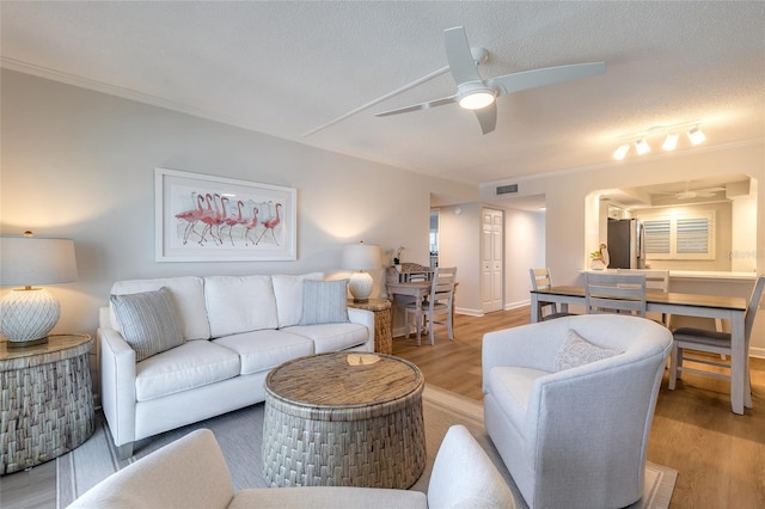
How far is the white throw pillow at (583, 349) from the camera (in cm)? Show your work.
Edges: (557, 352), (622, 352)
Physical size ≈ 35.2 cm
Size in pixels = 622 − 557 = 65 px
Focal length ≈ 340 px
Depth = focal length × physical size ÷ size in pixels = 340 × 35.2 ÷ 65 = 184.1 cm
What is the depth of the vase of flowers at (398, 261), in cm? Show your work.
Edges: (401, 245), (397, 272)
Physical size ≈ 37.0 cm
Size in pixels = √((401 − 397)² + (272 − 245)²) = 27 px
Depth = focal length × physical size ÷ size in pixels = 340 × 37.0 ÷ 27 = 465.9 cm
